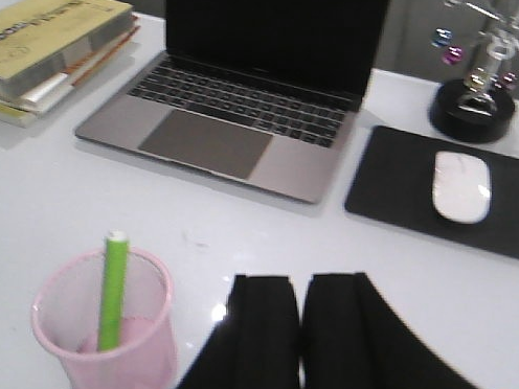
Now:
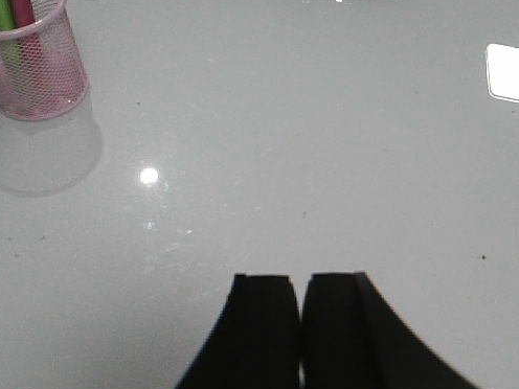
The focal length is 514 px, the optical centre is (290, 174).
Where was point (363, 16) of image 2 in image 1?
[500, 296]
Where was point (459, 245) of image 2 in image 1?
out of view
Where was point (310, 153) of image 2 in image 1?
out of view
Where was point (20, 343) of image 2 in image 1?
out of view
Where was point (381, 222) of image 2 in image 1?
out of view
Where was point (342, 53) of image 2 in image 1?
[476, 350]
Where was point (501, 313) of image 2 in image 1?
out of view
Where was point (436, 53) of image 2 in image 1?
out of view
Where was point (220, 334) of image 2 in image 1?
on the gripper
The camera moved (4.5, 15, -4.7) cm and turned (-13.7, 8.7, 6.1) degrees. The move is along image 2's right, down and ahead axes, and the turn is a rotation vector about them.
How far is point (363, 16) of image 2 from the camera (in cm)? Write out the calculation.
Same point in image 1: (500, 296)
Lens distortion: small
With the camera's turn undone = (500, 296) rotated by (13.7, -8.7, -6.1) degrees = (414, 151)
Parallax in y = 151 - 16 = 135 px
Pixels from centre = 151 - 174 = -23 px
Depth = (focal length · move down - pixels from centre · move ahead) / parallax = (514 · 15 - (-23) · (-4.7)) / 135 = (7710 - 108.1) / 135 = 7601.9 / 135 = 56.3 cm
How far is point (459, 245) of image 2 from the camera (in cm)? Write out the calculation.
Same point in image 1: out of view, so can't triangulate
Depth by eye ≈ 42.6 cm
